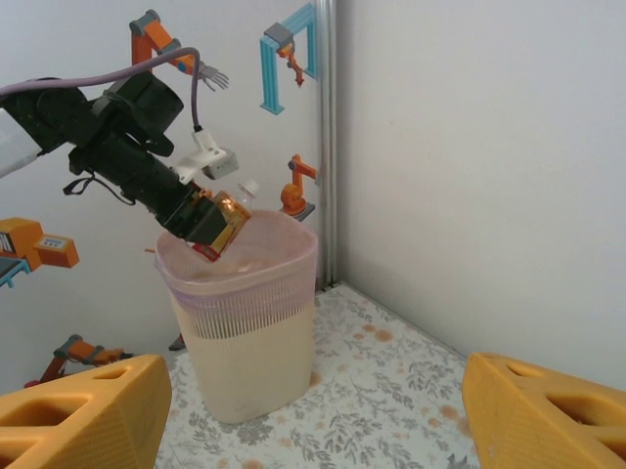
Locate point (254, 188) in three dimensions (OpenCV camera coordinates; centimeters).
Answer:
(-9.7, -7.5, 63.0)

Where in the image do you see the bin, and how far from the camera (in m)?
[245,322], 0.566 m

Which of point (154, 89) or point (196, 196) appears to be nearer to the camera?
point (154, 89)

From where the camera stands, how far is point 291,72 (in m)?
0.856

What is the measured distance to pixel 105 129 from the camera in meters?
0.408

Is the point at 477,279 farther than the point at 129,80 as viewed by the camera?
Yes

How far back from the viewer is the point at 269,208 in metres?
0.934

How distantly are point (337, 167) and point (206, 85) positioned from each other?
1.298ft

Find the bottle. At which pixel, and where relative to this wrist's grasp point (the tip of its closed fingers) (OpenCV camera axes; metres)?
(232, 203), offset (-0.113, -0.075, 0.436)

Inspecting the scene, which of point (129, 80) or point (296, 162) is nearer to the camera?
point (129, 80)

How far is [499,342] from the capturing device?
2.498 ft

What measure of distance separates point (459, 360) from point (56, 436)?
0.836 meters

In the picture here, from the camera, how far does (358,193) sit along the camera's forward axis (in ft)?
3.293

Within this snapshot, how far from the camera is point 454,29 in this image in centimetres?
67.3

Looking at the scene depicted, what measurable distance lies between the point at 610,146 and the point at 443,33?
0.340 m

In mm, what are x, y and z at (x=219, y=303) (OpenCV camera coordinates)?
(-131, 97, 535)

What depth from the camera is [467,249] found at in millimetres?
770

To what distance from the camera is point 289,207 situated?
973 millimetres

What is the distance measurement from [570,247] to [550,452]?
0.660 m
